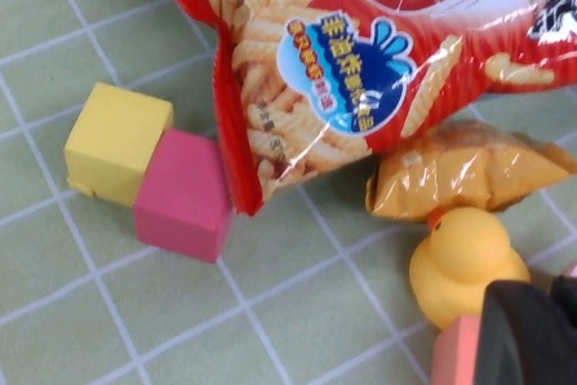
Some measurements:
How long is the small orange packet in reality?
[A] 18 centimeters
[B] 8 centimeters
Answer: B
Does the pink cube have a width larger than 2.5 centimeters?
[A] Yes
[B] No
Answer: A
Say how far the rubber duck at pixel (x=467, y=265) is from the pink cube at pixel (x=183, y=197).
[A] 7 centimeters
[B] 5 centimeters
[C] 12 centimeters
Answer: C
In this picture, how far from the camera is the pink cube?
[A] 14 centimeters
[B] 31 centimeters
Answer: B
